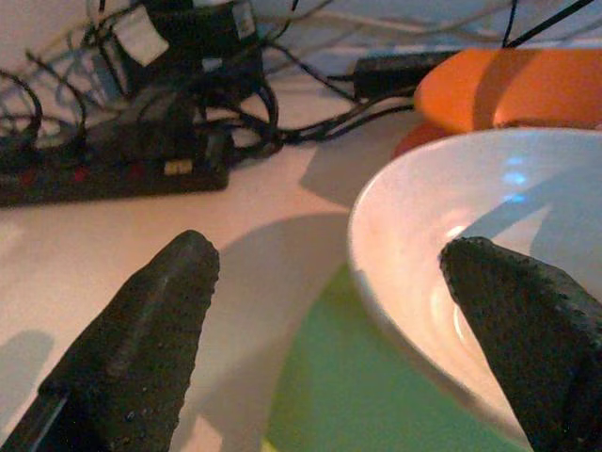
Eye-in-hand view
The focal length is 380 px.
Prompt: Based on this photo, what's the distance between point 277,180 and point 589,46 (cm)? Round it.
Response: 36

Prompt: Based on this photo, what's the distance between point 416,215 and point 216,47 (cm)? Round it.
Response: 36

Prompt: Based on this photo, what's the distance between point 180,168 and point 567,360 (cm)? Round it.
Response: 29

